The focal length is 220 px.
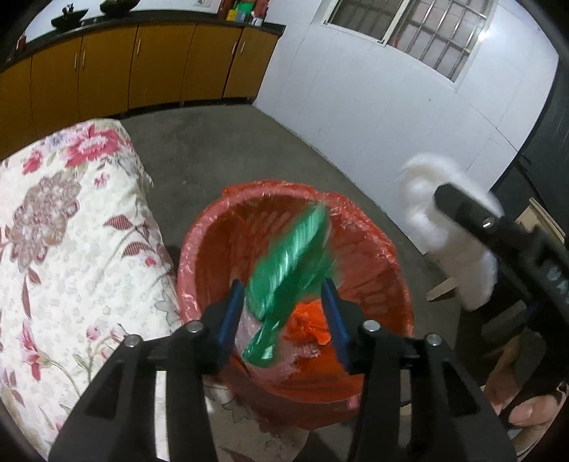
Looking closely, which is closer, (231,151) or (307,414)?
(307,414)

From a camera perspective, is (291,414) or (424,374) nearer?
(424,374)

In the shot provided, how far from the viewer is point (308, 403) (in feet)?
0.434

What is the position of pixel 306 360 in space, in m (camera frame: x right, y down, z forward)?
(0.039, 0.213, 0.318)

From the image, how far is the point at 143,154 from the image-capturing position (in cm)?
96.5

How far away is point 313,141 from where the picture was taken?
5.144ft

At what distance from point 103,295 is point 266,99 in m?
2.021

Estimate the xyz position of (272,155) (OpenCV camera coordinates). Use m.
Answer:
(-0.071, -0.493, 1.340)

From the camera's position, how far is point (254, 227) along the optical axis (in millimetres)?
297

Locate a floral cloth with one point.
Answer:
(71, 231)

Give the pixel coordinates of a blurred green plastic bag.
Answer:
(292,248)

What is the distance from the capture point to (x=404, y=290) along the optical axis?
0.258 meters

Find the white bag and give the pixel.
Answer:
(444, 231)

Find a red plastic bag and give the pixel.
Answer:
[373, 256]

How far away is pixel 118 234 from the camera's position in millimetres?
167

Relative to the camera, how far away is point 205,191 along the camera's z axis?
94.9 cm

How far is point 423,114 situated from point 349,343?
1.373 meters

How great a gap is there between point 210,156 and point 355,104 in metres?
0.989

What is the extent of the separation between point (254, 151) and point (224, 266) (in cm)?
116.0

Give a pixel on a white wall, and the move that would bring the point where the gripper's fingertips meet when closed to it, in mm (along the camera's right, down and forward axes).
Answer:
(391, 106), offset (660, -802, 924)

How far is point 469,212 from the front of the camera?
86 millimetres

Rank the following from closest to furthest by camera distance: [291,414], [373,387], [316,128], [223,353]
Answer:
[373,387] → [223,353] → [291,414] → [316,128]
